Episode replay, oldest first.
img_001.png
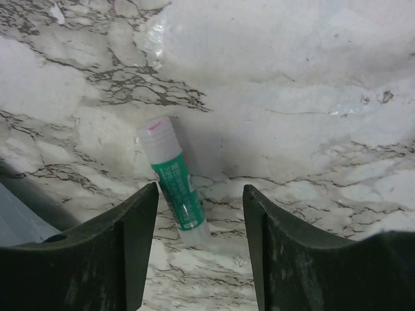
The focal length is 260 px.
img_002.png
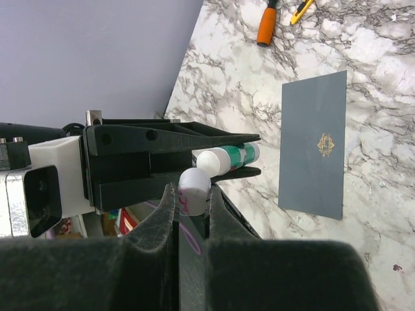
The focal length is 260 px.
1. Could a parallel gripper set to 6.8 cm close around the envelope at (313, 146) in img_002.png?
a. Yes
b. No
b.
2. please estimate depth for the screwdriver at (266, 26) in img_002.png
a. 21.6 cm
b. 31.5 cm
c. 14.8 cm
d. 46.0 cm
d.
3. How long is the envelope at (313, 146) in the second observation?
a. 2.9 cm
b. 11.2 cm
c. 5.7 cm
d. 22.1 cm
d.
